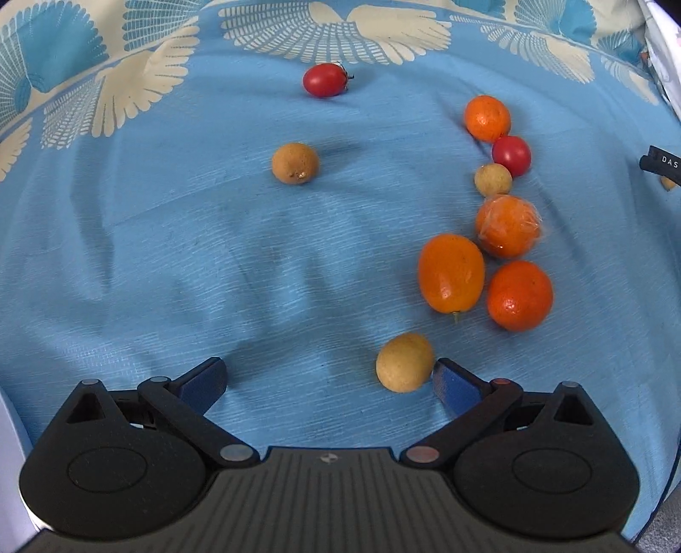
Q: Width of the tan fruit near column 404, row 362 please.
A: About 2.7cm across.
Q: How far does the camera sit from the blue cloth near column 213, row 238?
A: Depth: 17.2cm.
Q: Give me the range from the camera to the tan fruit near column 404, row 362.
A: 13.0cm, roughly.
